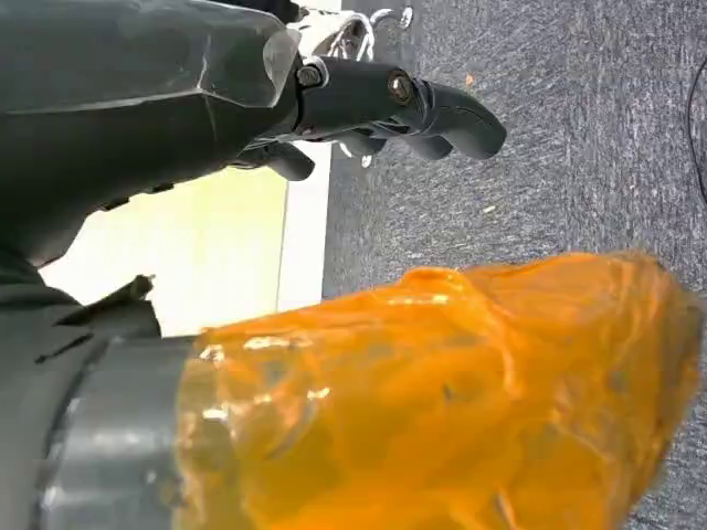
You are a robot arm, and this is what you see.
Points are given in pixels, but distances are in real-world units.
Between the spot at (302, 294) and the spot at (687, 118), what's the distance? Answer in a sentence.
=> Measured point to point, the spot at (302, 294) and the spot at (687, 118) are 39.7 in apart.
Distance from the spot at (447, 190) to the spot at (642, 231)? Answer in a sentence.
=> The direct distance between the spot at (642, 231) and the spot at (447, 190) works out to 14.6 in.
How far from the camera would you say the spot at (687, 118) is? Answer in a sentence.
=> The spot at (687, 118) has a depth from the camera of 19.5 in.
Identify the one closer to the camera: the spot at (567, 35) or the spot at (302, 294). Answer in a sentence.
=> Between the spot at (567, 35) and the spot at (302, 294), the one more in the foreground is the spot at (567, 35).
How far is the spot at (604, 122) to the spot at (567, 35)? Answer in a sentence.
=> The estimated distance from the spot at (567, 35) to the spot at (604, 122) is 6.1 in.
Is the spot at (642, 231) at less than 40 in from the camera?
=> Yep.
